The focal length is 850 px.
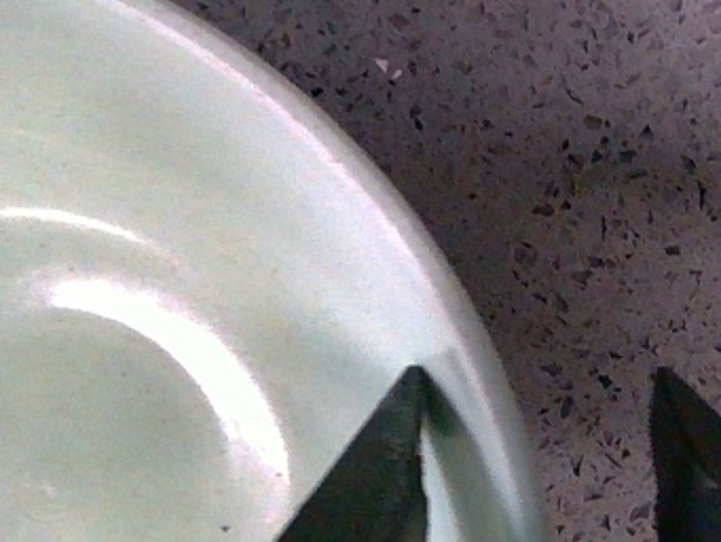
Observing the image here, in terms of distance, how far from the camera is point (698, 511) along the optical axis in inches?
3.07

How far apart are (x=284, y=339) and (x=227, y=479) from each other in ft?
0.07

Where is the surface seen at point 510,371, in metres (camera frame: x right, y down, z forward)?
(0.023, 0.015, 0.129)

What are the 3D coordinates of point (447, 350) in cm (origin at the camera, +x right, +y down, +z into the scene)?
(0.9, 0.8, 8.3)

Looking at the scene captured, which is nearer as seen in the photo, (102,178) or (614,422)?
(614,422)

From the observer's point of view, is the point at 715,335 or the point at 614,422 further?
the point at 715,335

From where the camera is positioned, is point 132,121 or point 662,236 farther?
point 662,236

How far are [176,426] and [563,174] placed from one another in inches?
2.65

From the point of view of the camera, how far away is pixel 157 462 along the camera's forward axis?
124 millimetres

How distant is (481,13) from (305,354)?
5.7cm

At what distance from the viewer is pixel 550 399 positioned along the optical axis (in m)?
0.13

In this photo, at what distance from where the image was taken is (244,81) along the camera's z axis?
0.245ft

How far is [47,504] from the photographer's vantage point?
0.410ft

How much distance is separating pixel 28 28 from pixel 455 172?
63 mm

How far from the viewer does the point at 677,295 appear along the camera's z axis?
128mm

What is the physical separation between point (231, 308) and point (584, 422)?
0.06 meters

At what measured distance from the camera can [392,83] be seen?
0.13 meters

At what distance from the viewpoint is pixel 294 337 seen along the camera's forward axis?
0.12m

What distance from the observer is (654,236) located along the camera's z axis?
12.7cm

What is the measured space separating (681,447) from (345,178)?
0.138ft

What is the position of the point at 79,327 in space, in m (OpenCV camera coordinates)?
(-0.039, 0.008, 0.123)
